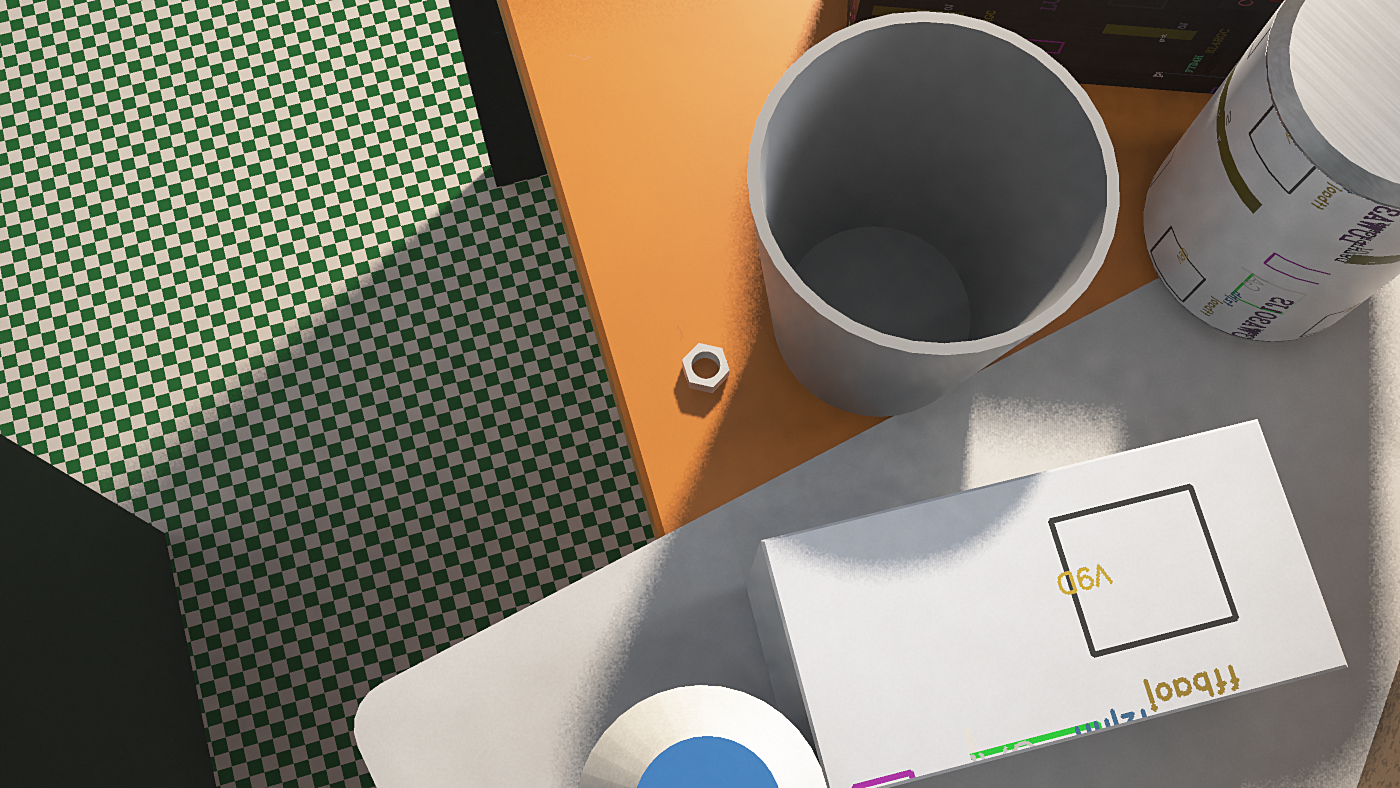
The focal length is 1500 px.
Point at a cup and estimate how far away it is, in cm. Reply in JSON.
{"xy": [924, 205], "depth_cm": 45.7}
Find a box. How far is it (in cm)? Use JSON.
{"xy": [1040, 609], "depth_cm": 37.3}
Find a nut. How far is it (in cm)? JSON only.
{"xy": [710, 354], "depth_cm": 46.0}
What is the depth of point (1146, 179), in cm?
48.6
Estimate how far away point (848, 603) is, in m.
0.372
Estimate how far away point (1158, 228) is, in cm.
46.2
